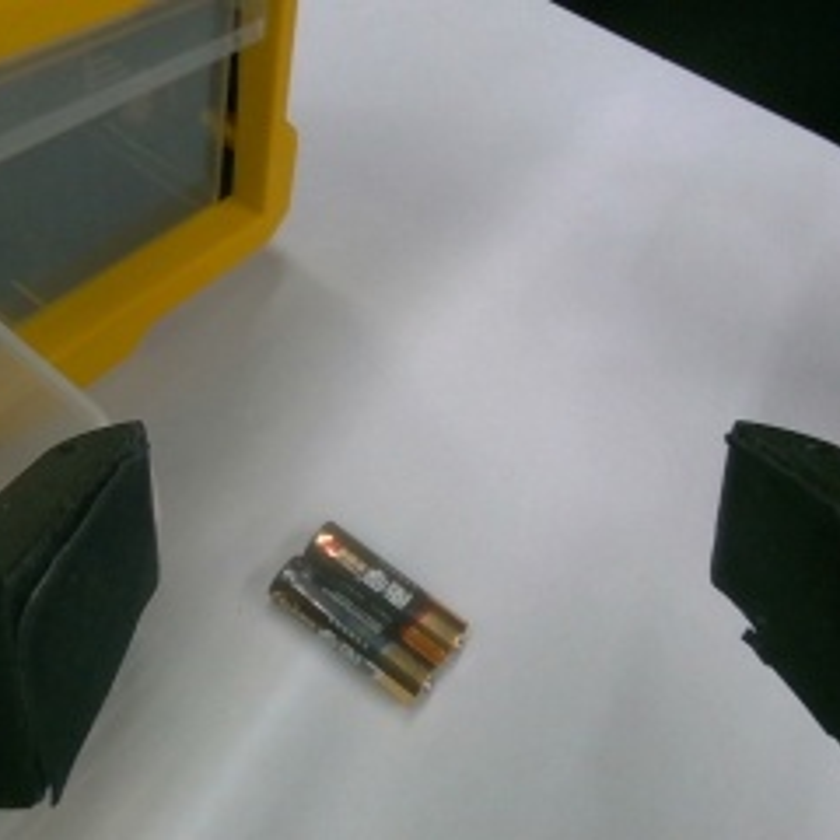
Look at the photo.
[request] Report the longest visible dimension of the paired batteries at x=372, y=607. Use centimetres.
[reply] About 4.9 cm
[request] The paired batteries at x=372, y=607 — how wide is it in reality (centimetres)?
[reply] About 2.8 cm
